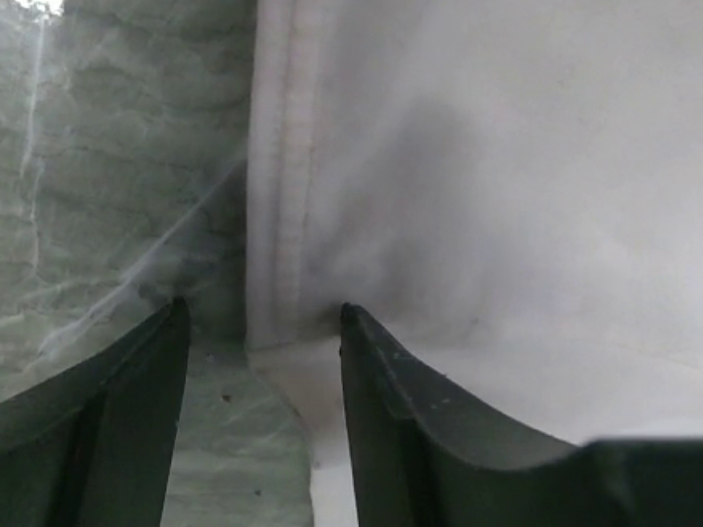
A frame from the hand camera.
pixel (x=268, y=196) depth (meters) ... 0.134
pixel (x=92, y=133) depth (meters) ... 0.118
pixel (x=663, y=268) depth (meters) ... 0.166
pixel (x=226, y=465) depth (meters) ... 0.184
pixel (x=609, y=305) depth (meters) ... 0.170
pixel (x=510, y=382) depth (meters) ... 0.179
Distance (pixel (x=226, y=465), pixel (x=663, y=268)) (meters) ... 0.131
